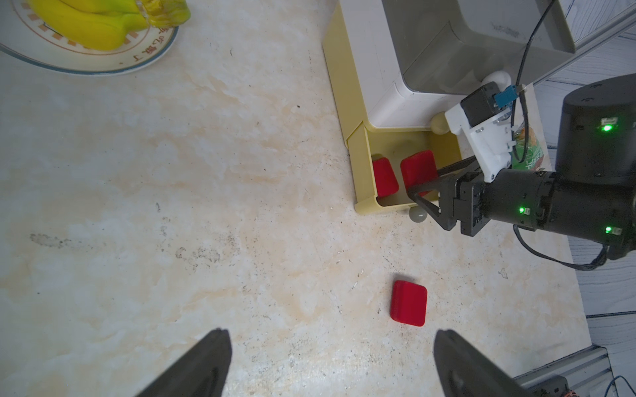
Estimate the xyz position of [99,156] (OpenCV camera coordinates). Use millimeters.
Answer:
(-248, -54, 245)

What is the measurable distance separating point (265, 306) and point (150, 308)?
0.121 m

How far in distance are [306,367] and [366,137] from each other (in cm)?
30.0

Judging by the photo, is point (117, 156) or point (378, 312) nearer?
point (117, 156)

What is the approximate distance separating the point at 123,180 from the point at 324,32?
0.380 metres

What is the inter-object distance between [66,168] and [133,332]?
0.175 m

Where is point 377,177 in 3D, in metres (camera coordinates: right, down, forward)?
(0.082, -0.045, 0.346)

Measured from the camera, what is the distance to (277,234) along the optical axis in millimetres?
302

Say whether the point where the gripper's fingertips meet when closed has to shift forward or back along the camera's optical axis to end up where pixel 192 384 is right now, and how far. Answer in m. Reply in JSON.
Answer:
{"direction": "back", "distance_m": 0.023}

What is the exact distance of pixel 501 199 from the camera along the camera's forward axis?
9.10 inches

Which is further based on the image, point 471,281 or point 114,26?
point 471,281

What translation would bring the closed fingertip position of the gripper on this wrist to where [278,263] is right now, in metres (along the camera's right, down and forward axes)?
(-0.061, 0.018, 0.201)

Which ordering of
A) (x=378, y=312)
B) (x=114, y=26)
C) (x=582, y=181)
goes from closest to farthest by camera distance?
(x=582, y=181)
(x=114, y=26)
(x=378, y=312)

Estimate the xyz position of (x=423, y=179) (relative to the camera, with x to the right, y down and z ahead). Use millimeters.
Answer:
(140, -38, 315)

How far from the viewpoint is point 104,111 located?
0.833 ft

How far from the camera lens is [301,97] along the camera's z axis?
356 millimetres

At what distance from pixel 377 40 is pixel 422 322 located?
1.208ft

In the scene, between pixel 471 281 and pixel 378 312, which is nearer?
pixel 378 312

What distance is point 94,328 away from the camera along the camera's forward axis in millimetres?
219

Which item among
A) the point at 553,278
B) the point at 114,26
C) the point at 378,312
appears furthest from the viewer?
the point at 553,278

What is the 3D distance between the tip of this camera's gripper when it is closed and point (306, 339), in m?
0.227

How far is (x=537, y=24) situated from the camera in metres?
0.230

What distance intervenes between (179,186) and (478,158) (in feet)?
1.123

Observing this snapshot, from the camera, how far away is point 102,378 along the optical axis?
0.215 metres

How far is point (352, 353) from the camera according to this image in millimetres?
312

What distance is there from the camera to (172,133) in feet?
0.906

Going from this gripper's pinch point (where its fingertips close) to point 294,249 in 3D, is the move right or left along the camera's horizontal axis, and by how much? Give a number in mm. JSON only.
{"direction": "left", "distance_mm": 41}
